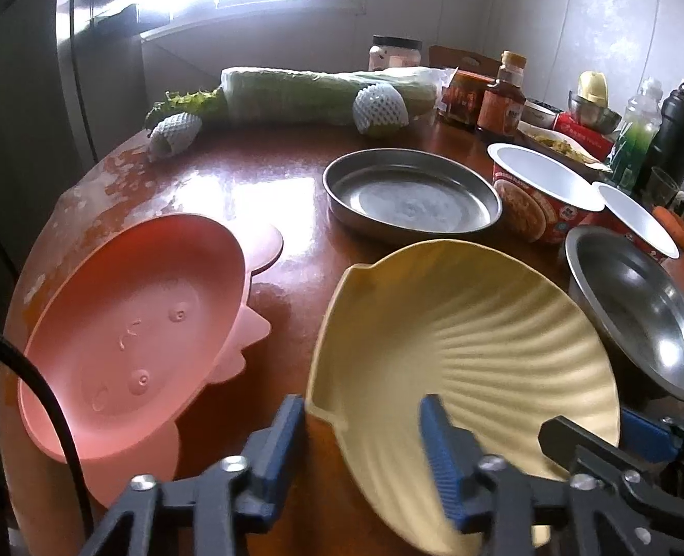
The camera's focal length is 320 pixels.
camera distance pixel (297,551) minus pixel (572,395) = -3.0 cm
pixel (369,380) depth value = 12.9 cm
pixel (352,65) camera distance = 117.0 cm
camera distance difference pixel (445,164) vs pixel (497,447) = 16.5 cm
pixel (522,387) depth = 12.5 cm
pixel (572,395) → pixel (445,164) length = 22.7 cm
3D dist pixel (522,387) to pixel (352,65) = 144.3 cm
